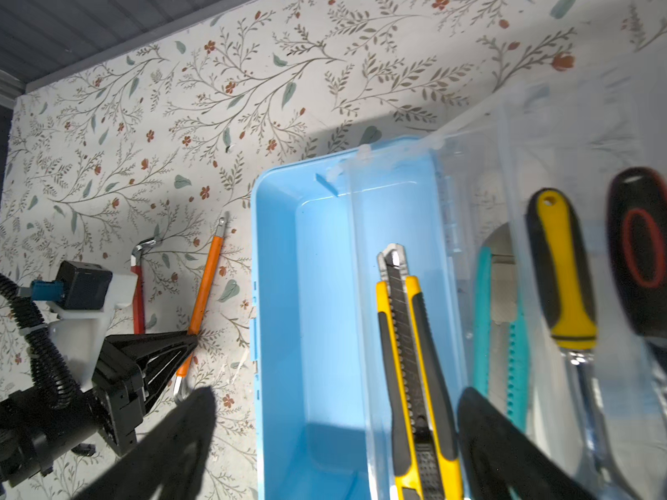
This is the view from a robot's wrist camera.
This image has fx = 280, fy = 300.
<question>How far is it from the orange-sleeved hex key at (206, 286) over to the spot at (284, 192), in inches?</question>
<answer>6.0 inches.</answer>
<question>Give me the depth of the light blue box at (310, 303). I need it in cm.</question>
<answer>29.1 centimeters.</answer>
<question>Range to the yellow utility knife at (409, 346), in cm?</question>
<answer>17.6 centimeters.</answer>
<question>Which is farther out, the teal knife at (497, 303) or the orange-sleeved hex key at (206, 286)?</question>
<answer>The orange-sleeved hex key.</answer>
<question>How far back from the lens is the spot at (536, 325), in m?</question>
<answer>0.129 meters.</answer>
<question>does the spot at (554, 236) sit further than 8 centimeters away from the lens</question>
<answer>Yes.</answer>
